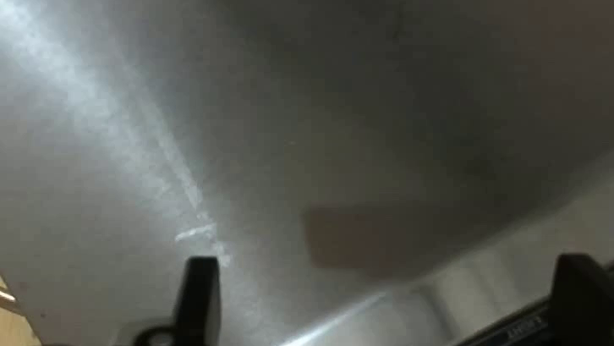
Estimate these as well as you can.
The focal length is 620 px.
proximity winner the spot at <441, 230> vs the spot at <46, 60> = The spot at <46, 60>
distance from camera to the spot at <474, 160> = 0.187 m
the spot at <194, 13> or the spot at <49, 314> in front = The spot at <194, 13>
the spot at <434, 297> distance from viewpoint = 0.200 m
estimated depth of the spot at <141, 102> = 0.170 m
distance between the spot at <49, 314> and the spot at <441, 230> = 0.132 m
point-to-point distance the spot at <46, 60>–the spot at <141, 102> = 0.027 m
